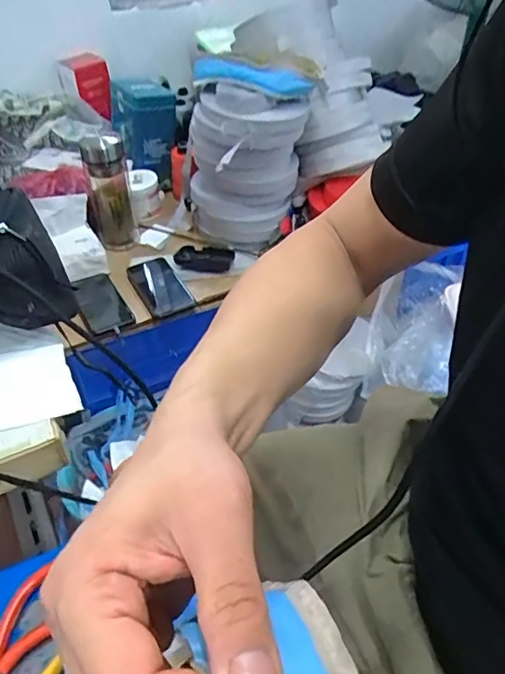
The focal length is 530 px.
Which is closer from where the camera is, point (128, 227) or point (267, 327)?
point (267, 327)

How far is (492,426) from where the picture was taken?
11.75 inches

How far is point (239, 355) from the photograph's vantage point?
0.981 feet

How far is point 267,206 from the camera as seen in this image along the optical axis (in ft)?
3.341

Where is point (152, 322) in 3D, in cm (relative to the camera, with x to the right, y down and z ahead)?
(-16.6, -2.5, 87.9)

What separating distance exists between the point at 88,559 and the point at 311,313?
21.7cm

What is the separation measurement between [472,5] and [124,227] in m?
0.954

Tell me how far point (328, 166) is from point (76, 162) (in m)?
0.562

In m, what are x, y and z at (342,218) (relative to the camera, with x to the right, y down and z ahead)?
(0.067, -0.088, 0.393)

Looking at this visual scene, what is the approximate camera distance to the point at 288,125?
93.5cm

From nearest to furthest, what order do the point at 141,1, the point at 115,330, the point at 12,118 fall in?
the point at 115,330 < the point at 12,118 < the point at 141,1

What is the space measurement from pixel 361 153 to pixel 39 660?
1.016 m

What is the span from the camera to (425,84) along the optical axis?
1389 millimetres

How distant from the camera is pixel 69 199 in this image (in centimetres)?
92.8

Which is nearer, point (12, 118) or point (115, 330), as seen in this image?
point (115, 330)

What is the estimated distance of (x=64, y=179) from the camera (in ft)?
3.630

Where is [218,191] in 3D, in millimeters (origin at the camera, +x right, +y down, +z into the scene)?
(-64, -275, 1002)

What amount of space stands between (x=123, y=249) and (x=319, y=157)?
1.399ft

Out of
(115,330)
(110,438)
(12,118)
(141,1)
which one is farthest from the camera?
(141,1)

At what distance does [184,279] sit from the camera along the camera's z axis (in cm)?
97.6

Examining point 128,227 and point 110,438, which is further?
point 128,227

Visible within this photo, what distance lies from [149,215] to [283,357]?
0.901 meters

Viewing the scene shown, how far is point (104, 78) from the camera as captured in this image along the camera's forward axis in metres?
1.438
